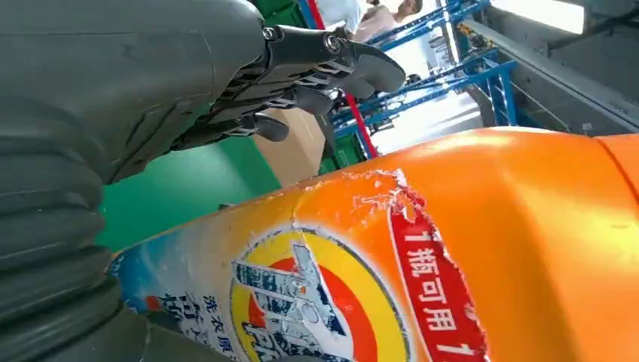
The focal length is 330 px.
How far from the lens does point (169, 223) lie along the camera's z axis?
1.633 feet

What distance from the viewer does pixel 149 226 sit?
46.3cm

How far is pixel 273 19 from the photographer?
2335 mm

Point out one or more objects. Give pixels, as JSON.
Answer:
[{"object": "bottle", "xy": [451, 248]}]
